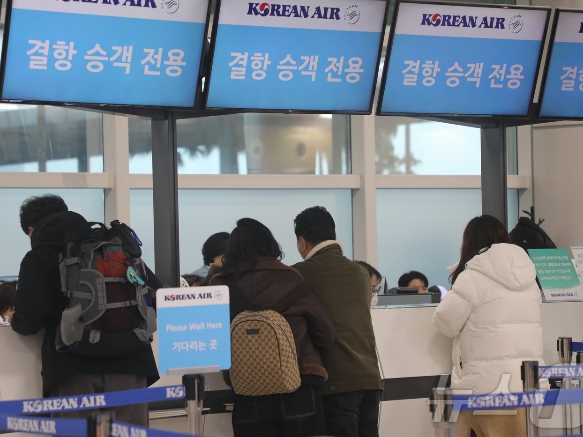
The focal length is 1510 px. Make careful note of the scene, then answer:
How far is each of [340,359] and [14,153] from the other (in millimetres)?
8858

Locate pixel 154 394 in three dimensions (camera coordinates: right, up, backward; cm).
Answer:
(-48, -62, -534)

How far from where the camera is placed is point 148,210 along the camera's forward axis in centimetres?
1594

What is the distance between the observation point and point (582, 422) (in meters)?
7.51

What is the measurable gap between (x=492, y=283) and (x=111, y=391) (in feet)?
6.77

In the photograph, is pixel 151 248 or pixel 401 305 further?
pixel 151 248

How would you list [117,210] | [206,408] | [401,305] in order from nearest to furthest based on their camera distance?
[206,408], [401,305], [117,210]

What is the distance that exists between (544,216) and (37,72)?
10.6m

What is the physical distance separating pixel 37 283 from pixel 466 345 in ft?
7.25

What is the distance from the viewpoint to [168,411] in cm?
717

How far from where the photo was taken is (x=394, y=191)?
17.8 meters

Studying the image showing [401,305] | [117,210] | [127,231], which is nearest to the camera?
[127,231]

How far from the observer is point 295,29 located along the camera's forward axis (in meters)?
8.23

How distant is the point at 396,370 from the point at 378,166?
31.9 feet

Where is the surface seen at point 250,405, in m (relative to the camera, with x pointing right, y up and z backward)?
(-0.17, -0.77, -6.18)

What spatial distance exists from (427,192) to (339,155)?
1277 millimetres

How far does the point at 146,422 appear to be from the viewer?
6.34 m

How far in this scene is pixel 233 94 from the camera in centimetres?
816

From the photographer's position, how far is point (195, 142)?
53.4ft

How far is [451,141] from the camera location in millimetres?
18210

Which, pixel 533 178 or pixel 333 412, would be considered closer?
pixel 333 412

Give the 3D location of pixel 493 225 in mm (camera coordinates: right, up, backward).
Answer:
(967, -36, -7234)

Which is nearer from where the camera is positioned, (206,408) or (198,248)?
(206,408)
